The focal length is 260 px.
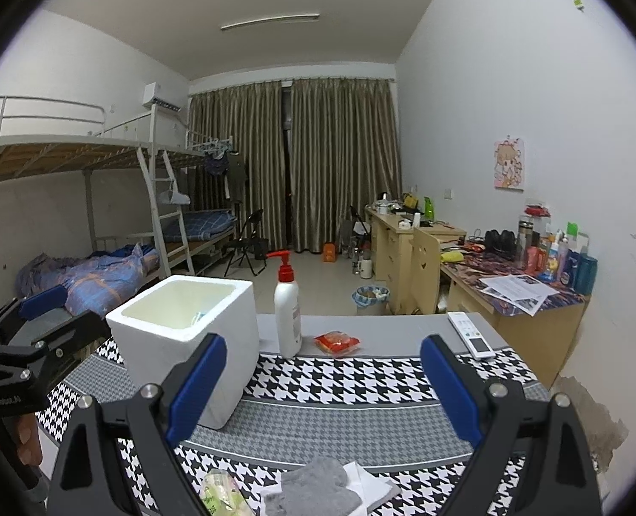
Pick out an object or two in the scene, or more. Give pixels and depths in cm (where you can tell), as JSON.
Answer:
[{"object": "sock", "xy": [314, 493]}, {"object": "green packet", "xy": [225, 502]}, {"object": "white remote", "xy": [471, 336], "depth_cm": 46.4}, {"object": "pump bottle", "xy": [288, 311], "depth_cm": 44.0}, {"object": "red snack packet", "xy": [337, 342], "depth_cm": 47.5}]

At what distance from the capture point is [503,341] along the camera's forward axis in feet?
1.492

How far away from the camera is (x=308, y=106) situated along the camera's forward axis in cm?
345.0

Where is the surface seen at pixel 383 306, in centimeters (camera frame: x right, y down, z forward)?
(48.3, 35.9, 185.6)

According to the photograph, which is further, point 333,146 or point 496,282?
point 333,146

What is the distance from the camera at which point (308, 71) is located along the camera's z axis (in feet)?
10.888

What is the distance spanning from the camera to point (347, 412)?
13.10 inches

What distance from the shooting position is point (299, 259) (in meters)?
3.689

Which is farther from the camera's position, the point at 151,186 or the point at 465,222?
the point at 465,222

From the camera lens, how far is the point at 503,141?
115.7 cm

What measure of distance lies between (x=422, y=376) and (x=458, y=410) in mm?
384

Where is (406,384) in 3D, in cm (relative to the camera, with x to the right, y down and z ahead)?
(14.7, 21.1, 38.0)

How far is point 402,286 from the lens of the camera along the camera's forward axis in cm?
189.0

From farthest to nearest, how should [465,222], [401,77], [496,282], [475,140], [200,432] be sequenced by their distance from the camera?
1. [401,77]
2. [465,222]
3. [475,140]
4. [496,282]
5. [200,432]

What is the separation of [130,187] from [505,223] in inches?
145.87

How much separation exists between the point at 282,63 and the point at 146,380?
14.677ft

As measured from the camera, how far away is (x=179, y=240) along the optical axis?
290.6 cm

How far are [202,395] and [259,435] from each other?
281 millimetres
